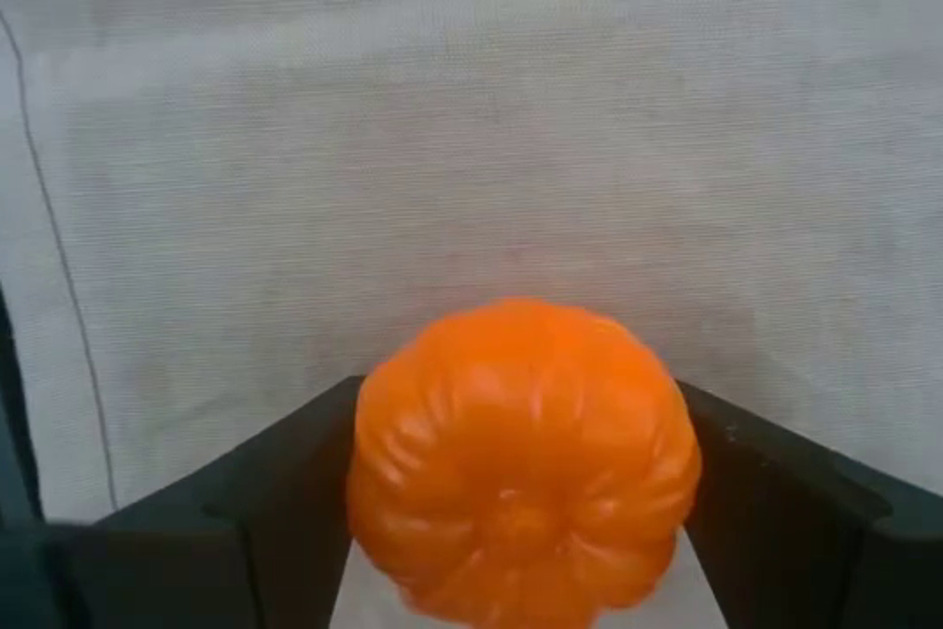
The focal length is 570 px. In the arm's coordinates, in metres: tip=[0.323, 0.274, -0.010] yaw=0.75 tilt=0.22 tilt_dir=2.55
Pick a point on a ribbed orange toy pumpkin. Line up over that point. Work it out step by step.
Ribbed orange toy pumpkin: at (529, 464)
Going straight down, the gripper lands at: (525, 406)
Gap right in the image ≈ -0.002 m
Gap up in the image ≈ 0.003 m
Image right, in the arm's axes = (cos(yaw), sin(yaw)) = (cos(0.75), sin(0.75)) = (0.732, 0.682)
Image up, in the arm's axes = (-sin(yaw), cos(yaw)) = (-0.682, 0.732)
Move = gap right × image right + gap up × image up = -0.002 × (0.732, 0.682) + 0.003 × (-0.682, 0.732) = (-0.004, 0.001) m
Target = tip + move = (0.323, 0.274) + (-0.004, 0.001) = (0.319, 0.275) m
Length of the move = √((-0.004)² + 0.001²) = 0.004 m
Lined up before the move (within 0.02 m)? 0.004 < 0.02, so yes
